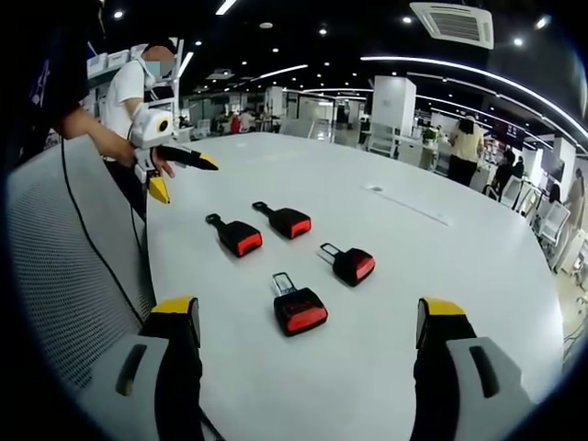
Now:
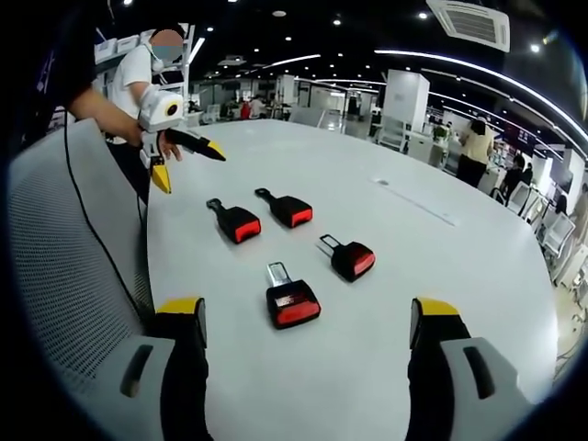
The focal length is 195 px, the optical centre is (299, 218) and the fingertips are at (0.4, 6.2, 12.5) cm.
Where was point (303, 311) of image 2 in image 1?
[311, 318]
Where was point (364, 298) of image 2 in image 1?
[367, 301]
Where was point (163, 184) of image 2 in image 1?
[162, 194]
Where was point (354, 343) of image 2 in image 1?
[361, 344]
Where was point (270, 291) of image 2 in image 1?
[277, 301]
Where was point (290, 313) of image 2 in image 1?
[299, 320]
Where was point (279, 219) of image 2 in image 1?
[279, 230]
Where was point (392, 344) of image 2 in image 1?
[395, 345]
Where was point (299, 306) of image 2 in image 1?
[307, 313]
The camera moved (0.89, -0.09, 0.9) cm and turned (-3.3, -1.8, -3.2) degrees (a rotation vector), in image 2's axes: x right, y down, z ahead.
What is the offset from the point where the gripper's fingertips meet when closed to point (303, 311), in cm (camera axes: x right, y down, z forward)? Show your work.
Same point in image 1: (311, 318)
Lens distortion: small
Corrected for the turn = (311, 318) rotated by (3.3, 1.8, 3.2) degrees = (312, 305)
Parallax in x = 312 − 303 = 9 px, too small to triangulate
Depth by eye ≈ 19.0 cm
Right of the camera ≈ 0.4 cm
Down from the camera ≈ 9.9 cm
Offset = (right, down, depth) − fingertips = (0.4, 9.9, 19.0) − (0.4, 6.2, 12.5) = (0.0, 3.7, 6.5) cm
Between the fingers? no
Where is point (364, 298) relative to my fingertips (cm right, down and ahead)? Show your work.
Same point in image 1: (367, 301)
Lens distortion: too large to triangulate
Depth by eye ≈ 23.4 cm
Right of the camera ≈ 8.6 cm
Down from the camera ≈ 10.6 cm
Offset = (right, down, depth) − fingertips = (8.6, 10.6, 23.4) − (0.4, 6.2, 12.5) = (8.2, 4.4, 10.9) cm
Between the fingers? no
